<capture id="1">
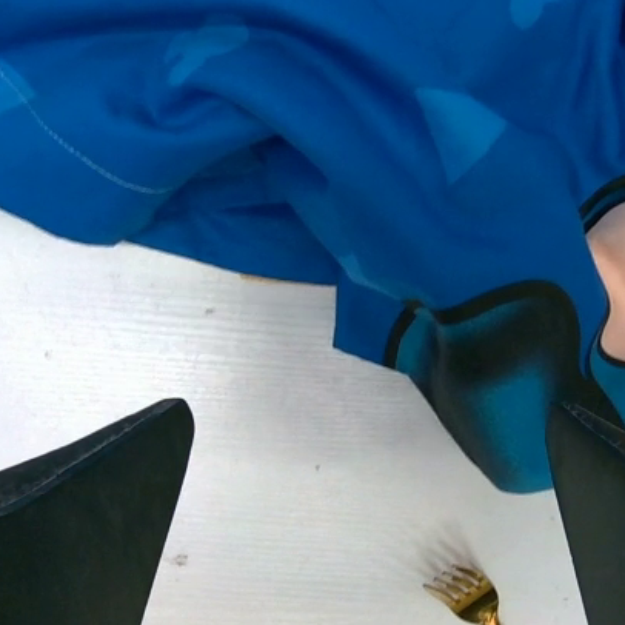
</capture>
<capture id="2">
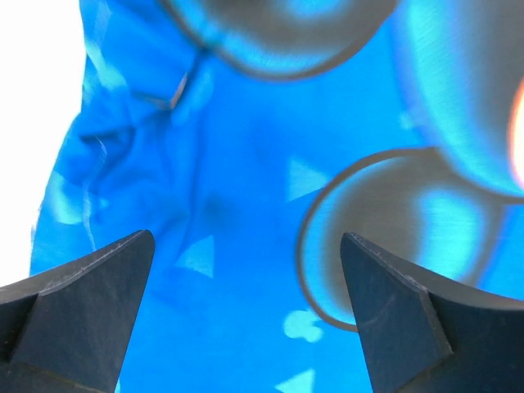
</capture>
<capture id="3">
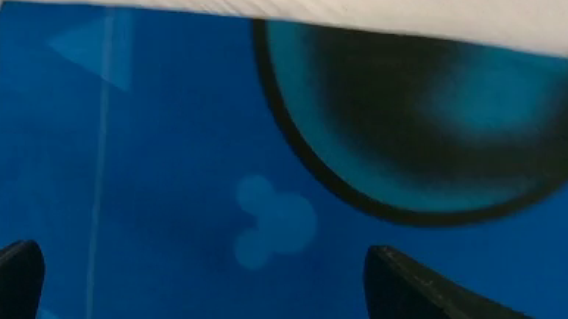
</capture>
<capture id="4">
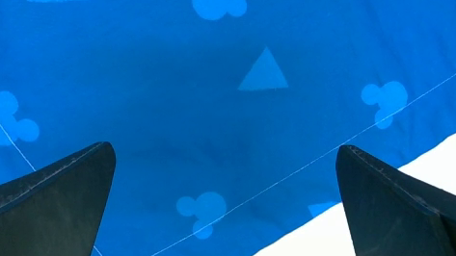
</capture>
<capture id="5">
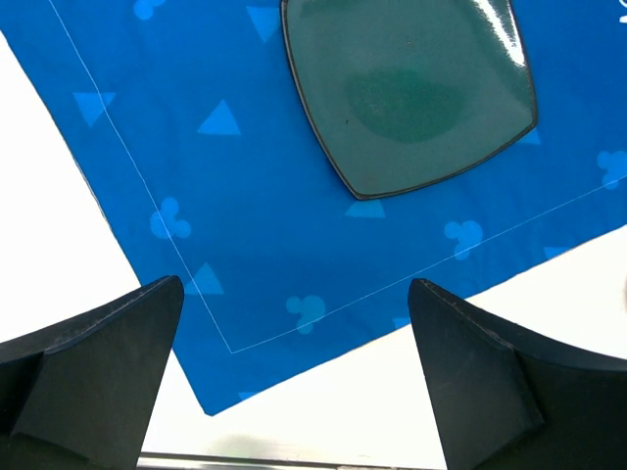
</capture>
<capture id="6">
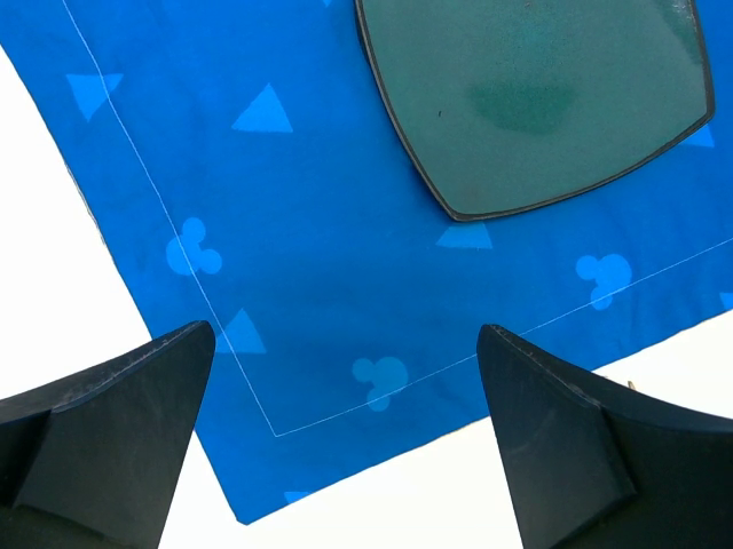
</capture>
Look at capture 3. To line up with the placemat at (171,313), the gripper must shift left.
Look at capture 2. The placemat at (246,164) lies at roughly 0.22m from the camera.
